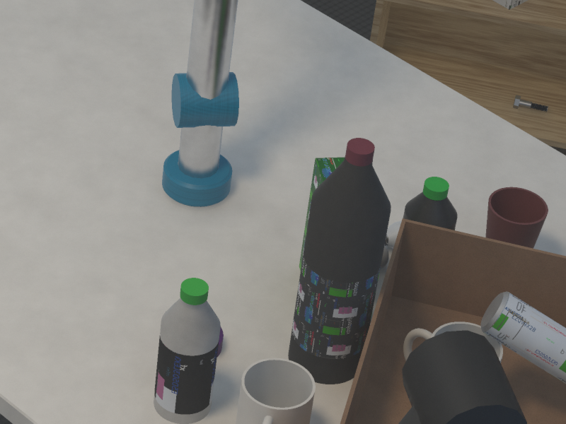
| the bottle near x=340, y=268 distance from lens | 6.9 ft |
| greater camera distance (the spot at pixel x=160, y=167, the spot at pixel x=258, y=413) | the spot at pixel x=160, y=167 |
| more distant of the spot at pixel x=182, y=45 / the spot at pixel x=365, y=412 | the spot at pixel x=182, y=45 |
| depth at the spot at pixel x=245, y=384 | 6.9 ft |
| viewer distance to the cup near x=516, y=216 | 7.9 ft |
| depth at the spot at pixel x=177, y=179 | 7.9 ft |
